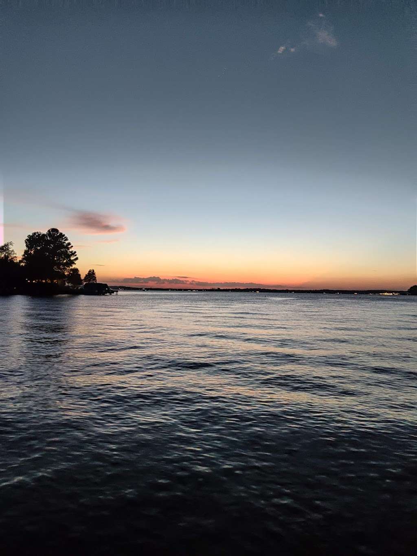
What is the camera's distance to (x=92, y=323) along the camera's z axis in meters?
50.1

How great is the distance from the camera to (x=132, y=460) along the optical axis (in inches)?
364

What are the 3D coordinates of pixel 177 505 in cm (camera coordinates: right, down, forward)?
(-62, 451, 730)

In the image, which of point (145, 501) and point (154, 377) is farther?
point (154, 377)

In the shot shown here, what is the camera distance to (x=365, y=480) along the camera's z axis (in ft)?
27.9

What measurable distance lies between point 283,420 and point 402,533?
6.15 m

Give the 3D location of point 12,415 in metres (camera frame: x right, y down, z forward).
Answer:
(-6.62, 4.63, 12.44)

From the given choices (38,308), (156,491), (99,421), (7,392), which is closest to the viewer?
(156,491)

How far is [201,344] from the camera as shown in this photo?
3228cm

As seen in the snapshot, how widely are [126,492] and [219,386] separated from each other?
9859 mm

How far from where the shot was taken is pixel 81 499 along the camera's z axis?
7410 mm

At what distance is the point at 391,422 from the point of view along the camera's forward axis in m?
12.7

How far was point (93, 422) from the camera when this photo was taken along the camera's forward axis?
1195cm

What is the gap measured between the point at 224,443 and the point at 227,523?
3690mm

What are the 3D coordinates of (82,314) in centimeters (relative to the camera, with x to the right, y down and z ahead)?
(-2268, 662, 6650)

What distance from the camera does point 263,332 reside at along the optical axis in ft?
141

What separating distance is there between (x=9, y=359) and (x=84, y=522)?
1859 cm

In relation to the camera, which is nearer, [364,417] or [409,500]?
[409,500]

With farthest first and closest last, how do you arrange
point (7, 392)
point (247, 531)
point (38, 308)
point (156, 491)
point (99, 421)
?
point (38, 308)
point (7, 392)
point (99, 421)
point (156, 491)
point (247, 531)

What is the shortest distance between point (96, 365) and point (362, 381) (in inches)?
586

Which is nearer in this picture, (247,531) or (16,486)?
(247,531)

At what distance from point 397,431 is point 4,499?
10989 mm

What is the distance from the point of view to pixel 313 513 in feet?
23.4
